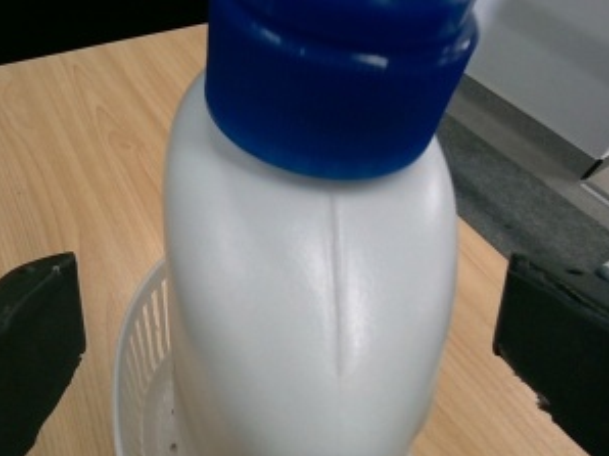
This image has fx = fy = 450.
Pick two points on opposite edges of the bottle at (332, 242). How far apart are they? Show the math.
Physical size ≈ 4.3 cm
Edges: (167, 229), (454, 253)
Size in pixels = sqrt((454 - 167)^2 + (253 - 229)^2) = 288 px
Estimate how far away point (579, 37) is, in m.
1.179
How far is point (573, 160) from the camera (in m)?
1.300
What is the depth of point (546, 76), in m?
1.281
